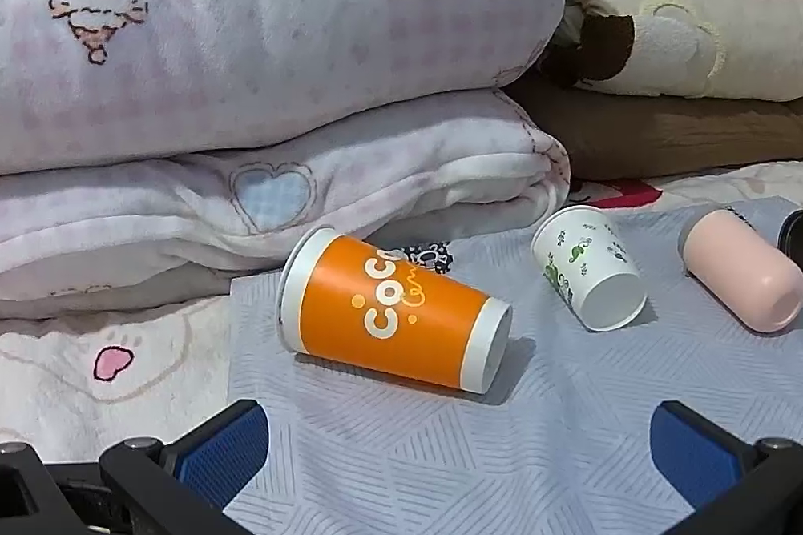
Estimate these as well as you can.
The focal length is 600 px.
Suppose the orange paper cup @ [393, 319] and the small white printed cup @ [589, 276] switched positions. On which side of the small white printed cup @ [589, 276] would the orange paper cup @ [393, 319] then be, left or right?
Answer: right
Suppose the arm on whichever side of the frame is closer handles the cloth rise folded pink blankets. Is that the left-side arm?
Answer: yes
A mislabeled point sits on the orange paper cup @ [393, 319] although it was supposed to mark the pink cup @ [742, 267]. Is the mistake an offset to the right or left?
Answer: left
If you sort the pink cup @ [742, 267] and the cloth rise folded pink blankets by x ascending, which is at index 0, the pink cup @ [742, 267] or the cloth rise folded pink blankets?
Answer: the cloth rise folded pink blankets
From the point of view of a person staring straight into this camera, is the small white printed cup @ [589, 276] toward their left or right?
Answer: left
